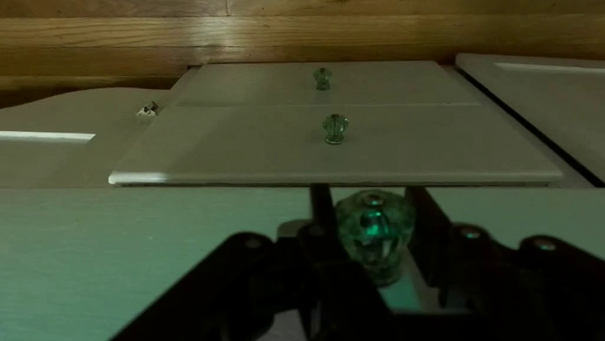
Q: distance from the knob at [375, 235] to the topmost drawer at [52, 259]?
1) 13.1 cm
2) 49.9 cm
3) 32.0 cm
4) 20.5 cm
A: 4)
Q: depth of point [566, 97]
1) 29.8 cm
2) 65.2 cm
A: 2)
Q: Could you estimate how far the knob at [375, 235] is from the camera?
1) 7.6 cm
2) 15.3 cm
3) 30.7 cm
4) 61.7 cm
A: 2)
Q: Find which of point [158, 29] and the topmost drawer at [52, 259] lies farther from the camera.
1) the topmost drawer at [52, 259]
2) point [158, 29]
A: 2)
Q: Depth to point [468, 34], please.
1) 161.2 cm
2) 44.8 cm
3) 85.0 cm
A: 3)
Q: What distance separates point [313, 9] from the camera?
1) 26.3 cm
2) 82.8 cm
3) 46.6 cm
A: 2)
